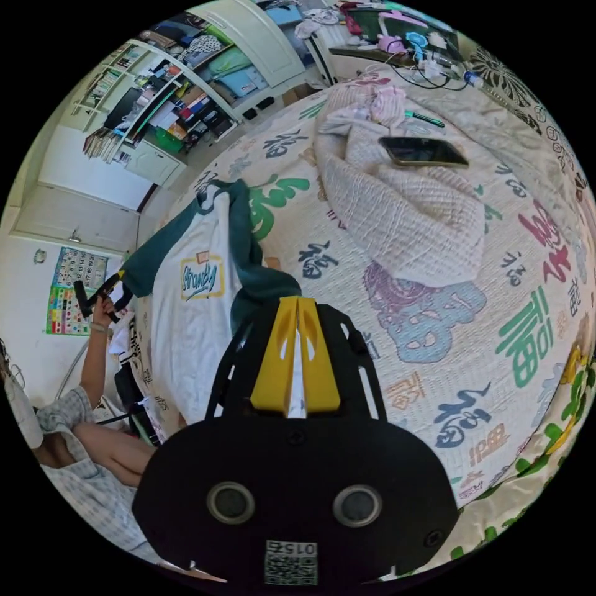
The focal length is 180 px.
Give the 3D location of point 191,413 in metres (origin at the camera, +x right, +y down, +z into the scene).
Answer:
(-0.253, 0.266, 0.323)

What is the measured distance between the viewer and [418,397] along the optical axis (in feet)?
0.558

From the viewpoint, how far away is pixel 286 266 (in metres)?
0.254

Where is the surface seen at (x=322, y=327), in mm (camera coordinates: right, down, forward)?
(13, 14, 91)

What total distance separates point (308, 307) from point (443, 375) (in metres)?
0.205

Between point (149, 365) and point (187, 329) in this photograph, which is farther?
point (149, 365)

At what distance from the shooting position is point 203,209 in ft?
1.106

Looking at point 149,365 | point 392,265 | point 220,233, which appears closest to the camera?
point 392,265

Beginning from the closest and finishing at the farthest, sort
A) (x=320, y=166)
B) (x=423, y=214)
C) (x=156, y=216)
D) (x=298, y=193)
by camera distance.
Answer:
(x=423, y=214), (x=320, y=166), (x=298, y=193), (x=156, y=216)

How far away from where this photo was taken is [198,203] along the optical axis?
0.354 m

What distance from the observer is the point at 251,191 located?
0.956ft

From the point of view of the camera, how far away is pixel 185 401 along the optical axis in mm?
331

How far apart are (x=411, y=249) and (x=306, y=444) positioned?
0.624ft

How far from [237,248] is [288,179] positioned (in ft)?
0.487

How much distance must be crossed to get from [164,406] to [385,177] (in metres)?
0.748

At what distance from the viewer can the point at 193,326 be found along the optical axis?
0.323 meters

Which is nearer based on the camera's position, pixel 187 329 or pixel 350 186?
pixel 350 186

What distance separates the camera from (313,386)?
0.064 meters

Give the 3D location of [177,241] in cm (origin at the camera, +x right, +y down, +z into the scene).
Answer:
(-31.5, -15.9, 38.3)

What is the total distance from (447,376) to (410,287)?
0.126 meters

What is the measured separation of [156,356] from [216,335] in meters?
0.296

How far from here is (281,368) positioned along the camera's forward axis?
7.2 cm

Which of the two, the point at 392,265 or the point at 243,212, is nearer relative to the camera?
the point at 392,265
